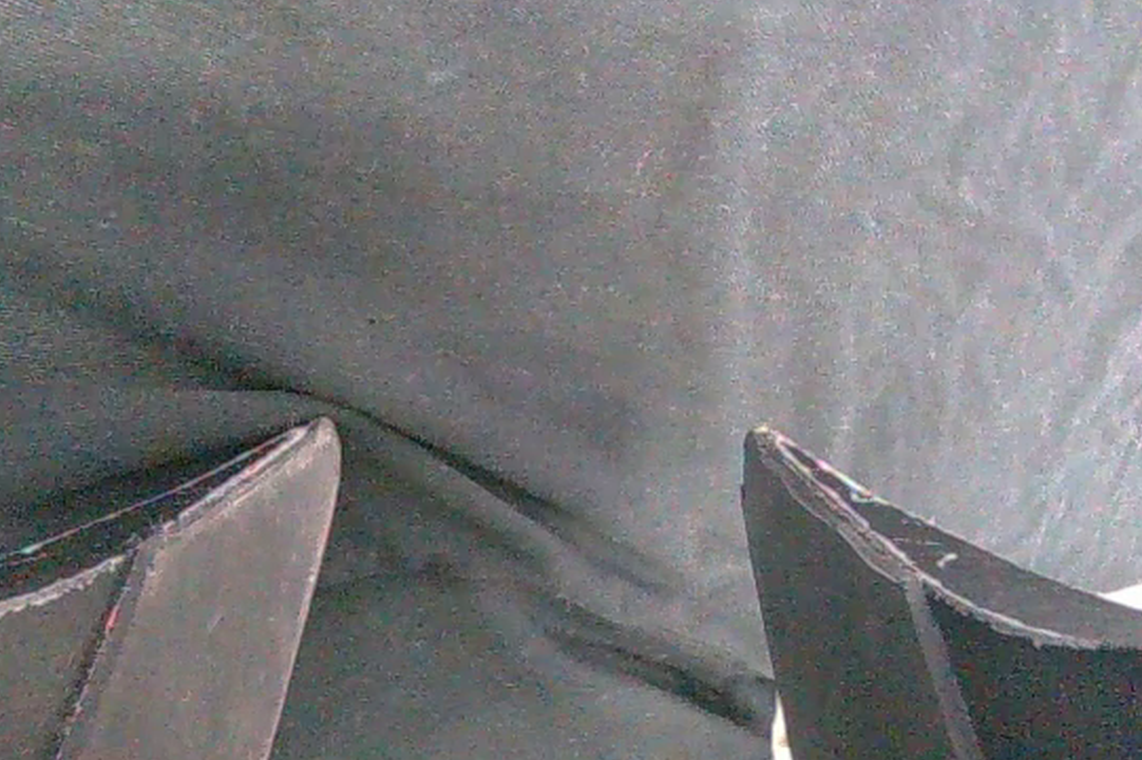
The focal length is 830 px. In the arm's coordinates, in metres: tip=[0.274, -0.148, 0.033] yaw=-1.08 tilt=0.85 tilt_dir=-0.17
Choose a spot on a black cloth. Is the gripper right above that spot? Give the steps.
Black cloth: pixel (554, 163)
Spot straight below the gripper: (473, 411)
Offset right in the picture ≈ 0.018 m
Offset up in the picture ≈ 0.049 m
Picture right, in the arm's axes = (cos(yaw), sin(yaw)) = (cos(-1.08), sin(-1.08)) = (0.471, -0.882)
Picture up, in the arm's axes = (-sin(yaw), cos(yaw)) = (0.882, 0.471)
Move = offset right × picture right + offset up × picture up = 0.018 × (0.471, -0.882) + 0.049 × (0.882, 0.471) = (0.052, 0.007) m
New position = tip + move = (0.274, -0.148) + (0.052, 0.007) = (0.326, -0.141) m
Distance to move = √(0.052² + 0.007²) = 0.052 m
Lined up (within 0.02 m)? 0.052 ≥ 0.02, so no
